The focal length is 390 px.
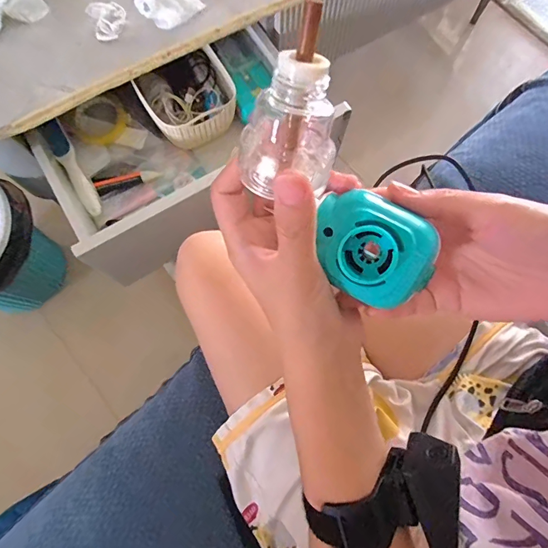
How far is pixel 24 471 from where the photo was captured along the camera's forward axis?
59.65 inches

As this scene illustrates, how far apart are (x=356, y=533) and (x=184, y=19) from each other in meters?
0.718

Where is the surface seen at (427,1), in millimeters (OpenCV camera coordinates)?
(366, -650, 926)

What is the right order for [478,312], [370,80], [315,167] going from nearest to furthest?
[315,167] → [478,312] → [370,80]

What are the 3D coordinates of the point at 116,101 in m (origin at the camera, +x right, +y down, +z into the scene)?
(-0.288, -0.314, 0.708)

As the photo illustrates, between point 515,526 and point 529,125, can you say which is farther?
point 529,125

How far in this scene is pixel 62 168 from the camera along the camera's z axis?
0.672m

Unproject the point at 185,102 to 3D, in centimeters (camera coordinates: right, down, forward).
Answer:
(-16.5, -31.8, 72.1)

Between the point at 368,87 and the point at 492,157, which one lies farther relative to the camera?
the point at 368,87

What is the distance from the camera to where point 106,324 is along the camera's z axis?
104.1 centimetres

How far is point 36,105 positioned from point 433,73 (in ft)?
3.464

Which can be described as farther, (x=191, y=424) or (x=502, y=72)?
(x=502, y=72)

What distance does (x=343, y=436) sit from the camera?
23.0 cm

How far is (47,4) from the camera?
0.637 metres

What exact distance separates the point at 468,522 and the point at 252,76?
75.0 cm

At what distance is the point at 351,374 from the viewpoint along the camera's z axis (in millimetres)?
236

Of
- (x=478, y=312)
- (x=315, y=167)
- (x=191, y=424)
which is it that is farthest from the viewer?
(x=191, y=424)

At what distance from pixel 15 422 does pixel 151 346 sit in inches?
35.52

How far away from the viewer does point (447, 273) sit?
244mm

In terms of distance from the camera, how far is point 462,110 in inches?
45.98

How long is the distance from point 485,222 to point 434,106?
1.118m

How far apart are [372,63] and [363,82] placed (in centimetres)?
5.5

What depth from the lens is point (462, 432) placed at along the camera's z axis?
35.1 centimetres
